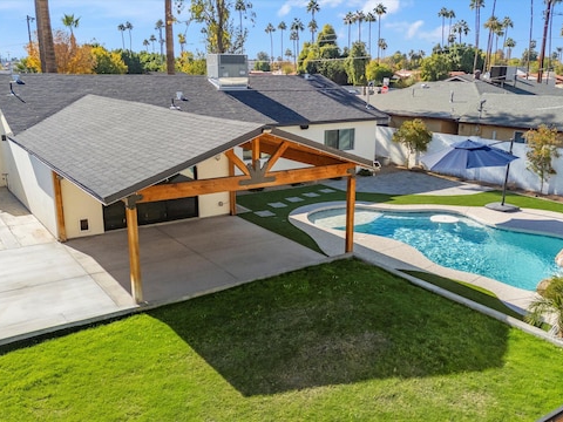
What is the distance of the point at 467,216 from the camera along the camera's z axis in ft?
60.5

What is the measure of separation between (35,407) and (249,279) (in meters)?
5.53

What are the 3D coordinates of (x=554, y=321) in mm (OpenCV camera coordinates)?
(5491, 2231, 9838)

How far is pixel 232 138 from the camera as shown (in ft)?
31.3

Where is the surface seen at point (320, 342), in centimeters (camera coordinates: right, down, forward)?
(71, 238, 888)

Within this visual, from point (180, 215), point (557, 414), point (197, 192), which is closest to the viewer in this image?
point (557, 414)

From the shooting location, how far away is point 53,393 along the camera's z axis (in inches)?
290

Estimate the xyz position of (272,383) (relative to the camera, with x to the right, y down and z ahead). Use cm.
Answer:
(-13, 269, 768)

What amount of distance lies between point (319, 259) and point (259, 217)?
4.92m

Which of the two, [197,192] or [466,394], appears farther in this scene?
[197,192]

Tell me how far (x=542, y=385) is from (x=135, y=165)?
814 cm

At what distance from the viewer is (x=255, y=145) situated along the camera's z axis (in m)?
10.8

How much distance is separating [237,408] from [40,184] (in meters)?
11.6

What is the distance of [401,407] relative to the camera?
23.4 ft

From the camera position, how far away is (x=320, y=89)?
2670 cm

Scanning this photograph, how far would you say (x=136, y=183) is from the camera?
8803mm

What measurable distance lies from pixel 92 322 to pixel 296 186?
46.5 feet

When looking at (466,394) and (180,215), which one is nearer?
(466,394)

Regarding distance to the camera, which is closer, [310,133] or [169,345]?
[169,345]

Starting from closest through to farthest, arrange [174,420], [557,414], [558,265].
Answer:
[557,414] < [174,420] < [558,265]

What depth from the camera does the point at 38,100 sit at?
19.4 meters

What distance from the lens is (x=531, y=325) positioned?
32.4ft

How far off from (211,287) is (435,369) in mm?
5269
